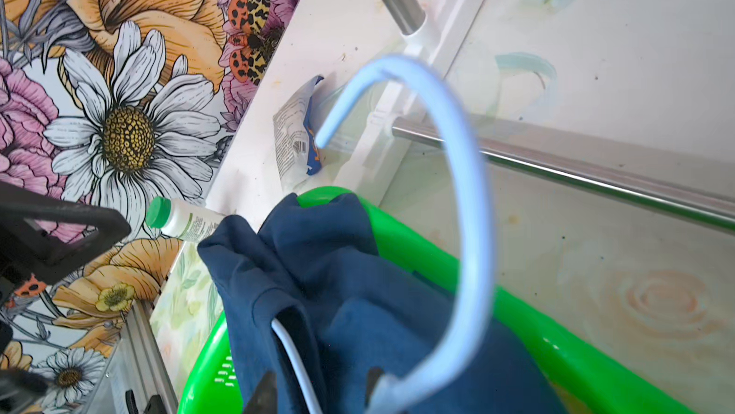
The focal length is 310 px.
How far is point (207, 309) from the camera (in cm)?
45.6
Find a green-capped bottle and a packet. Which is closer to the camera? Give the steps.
Green-capped bottle: pixel (181, 218), depth ≈ 42.2 cm
Packet: pixel (298, 128), depth ≈ 37.6 cm
Depths: 37.6 < 42.2
Closer to the camera: packet
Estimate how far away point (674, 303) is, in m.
0.175
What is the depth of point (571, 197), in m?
0.219
